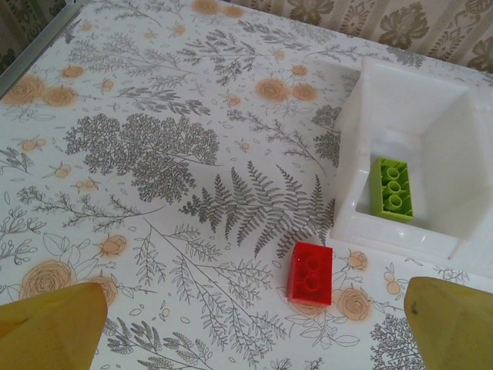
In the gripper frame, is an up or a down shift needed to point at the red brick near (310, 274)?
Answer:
Down.
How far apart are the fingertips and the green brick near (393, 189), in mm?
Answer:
257 mm.
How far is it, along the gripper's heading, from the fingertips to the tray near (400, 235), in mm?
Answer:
141 mm.
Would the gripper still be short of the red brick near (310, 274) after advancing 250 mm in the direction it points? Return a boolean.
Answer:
False
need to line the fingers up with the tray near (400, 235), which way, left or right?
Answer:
Right.
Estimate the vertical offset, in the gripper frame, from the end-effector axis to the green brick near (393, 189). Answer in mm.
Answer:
Down: 64 mm.
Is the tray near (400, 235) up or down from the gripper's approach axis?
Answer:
Down.
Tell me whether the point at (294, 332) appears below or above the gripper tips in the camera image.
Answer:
Below.
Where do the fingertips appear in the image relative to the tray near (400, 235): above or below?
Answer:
Below.
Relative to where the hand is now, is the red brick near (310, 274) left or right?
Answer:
Right.
